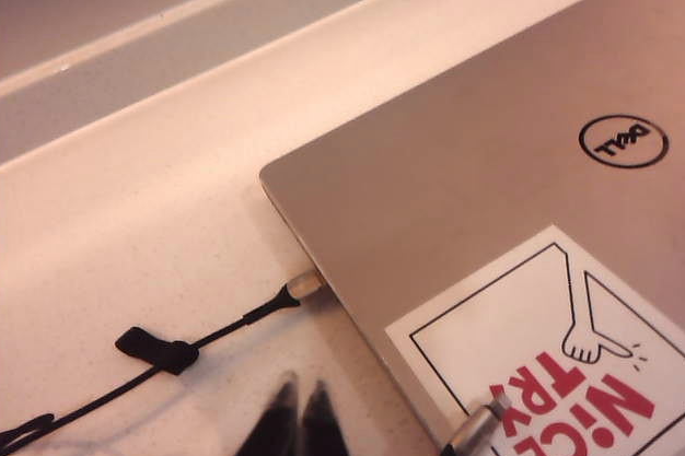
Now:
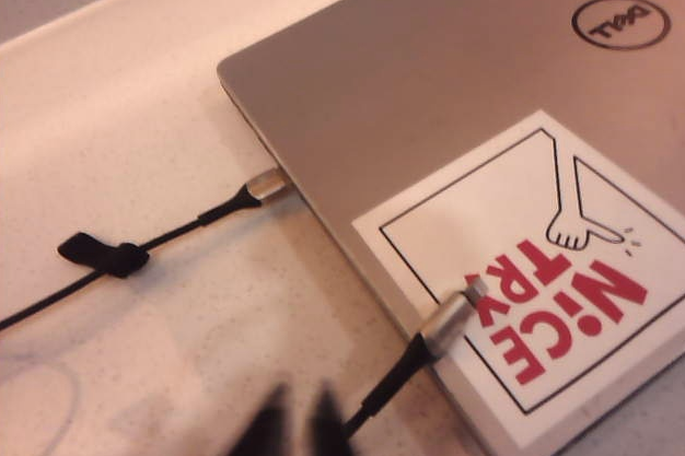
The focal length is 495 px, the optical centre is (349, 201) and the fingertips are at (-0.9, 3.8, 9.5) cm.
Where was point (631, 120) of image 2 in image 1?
[636, 238]
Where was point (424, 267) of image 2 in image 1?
[451, 375]
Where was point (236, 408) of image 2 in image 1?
out of view
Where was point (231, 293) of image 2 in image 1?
[272, 389]
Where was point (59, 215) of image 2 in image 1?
[114, 308]
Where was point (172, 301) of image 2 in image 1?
[219, 396]
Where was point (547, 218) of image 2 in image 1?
[562, 331]
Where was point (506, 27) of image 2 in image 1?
[519, 142]
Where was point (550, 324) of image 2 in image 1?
[568, 435]
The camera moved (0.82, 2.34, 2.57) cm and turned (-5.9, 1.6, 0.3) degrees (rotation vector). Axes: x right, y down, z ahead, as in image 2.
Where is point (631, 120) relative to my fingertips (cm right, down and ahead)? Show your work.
Same point in image 1: (636, 238)
Lens distortion: small
Without the rotation = (636, 238) rotated by (5.9, -1.6, -0.3) degrees = (617, 185)
Shift in y = 185 − 120 = 65 px
Pixels from centre = 185 − 201 = -16 px
Depth = (focal length × move down − pixels from centre × move ahead) / shift = (495 × 2.34 − (-16) × 2.57) / 65 = (1158.3 − (-41.12)) / 65 = 1199.42 / 65 = 18.5 cm
Right of the camera = (x − centre x) × depth / focal length = (631 − 349) × 18.5 / 495 = 10.5 cm
Down from the camera = (y − centre y) × depth / focal length = (120 − 201) × 18.5 / 495 = -3.0 cm
From the fingertips = (right, down, depth) − fingertips = (10.5, -3.0, 18.5) − (-0.9, 3.8, 9.5) = (11.4, -6.8, 9.0) cm
Is that point where the fingertips would close? no
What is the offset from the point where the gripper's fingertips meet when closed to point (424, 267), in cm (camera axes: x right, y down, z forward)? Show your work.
Same point in image 1: (451, 375)
Lens distortion: small
Without the rotation = (451, 375) rotated by (5.9, -1.6, -0.3) degrees = (435, 318)
Shift in y = 318 − 267 = 51 px
Pixels from centre = 318 − 201 = 117 px
Depth = (focal length × move down − pixels from centre × move ahead) / shift = (495 × 2.34 − 117 × 2.57) / 51 = (1158.3 − 300.69) / 51 = 857.61 / 51 = 16.8 cm
Right of the camera = (x − centre x) × depth / focal length = (424 − 349) × 16.8 / 495 = 2.5 cm
Down from the camera = (y − centre y) × depth / focal length = (267 − 201) × 16.8 / 495 = 2.2 cm
From the fingertips = (right, down, depth) − fingertips = (2.5, 2.2, 16.8) − (-0.9, 3.8, 9.5) = (3.4, -1.6, 7.3) cm
Is that point where the fingertips would close? no
